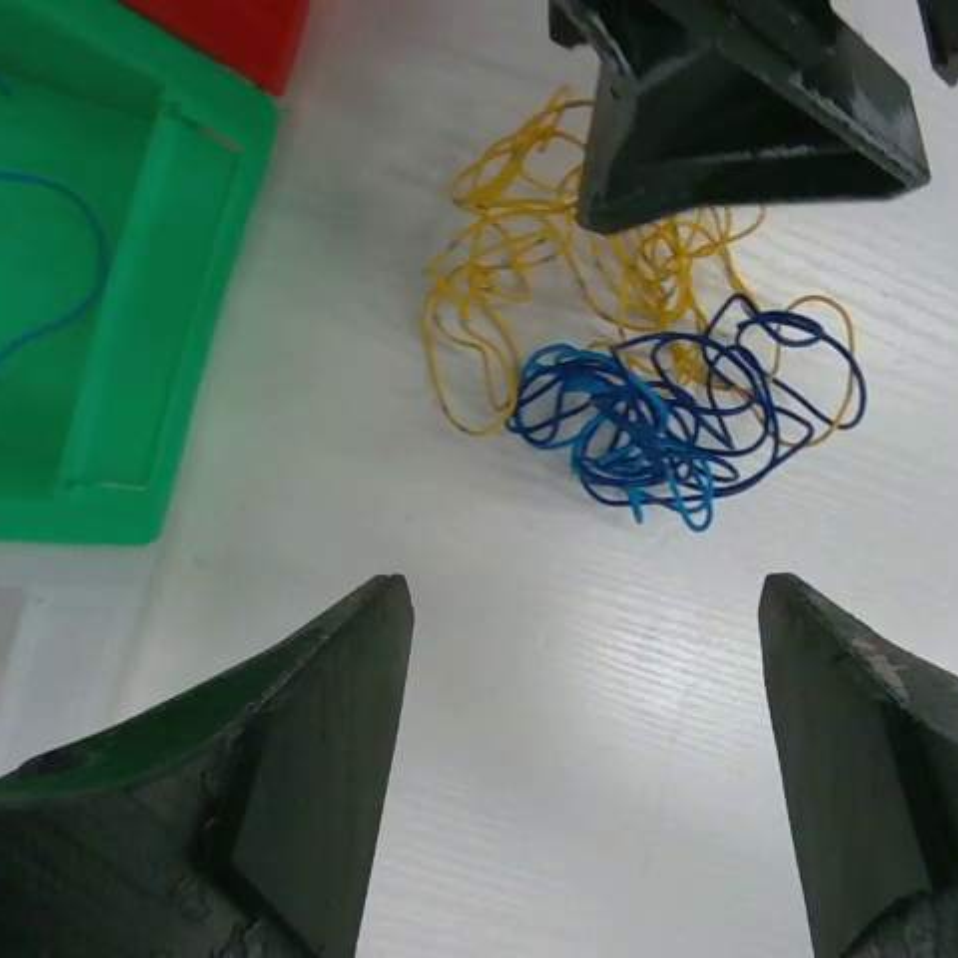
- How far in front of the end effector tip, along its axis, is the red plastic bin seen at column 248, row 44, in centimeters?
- 13.4 centimetres
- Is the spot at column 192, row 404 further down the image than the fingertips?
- no
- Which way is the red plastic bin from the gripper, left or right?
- left
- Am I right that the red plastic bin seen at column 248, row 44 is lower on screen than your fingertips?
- no
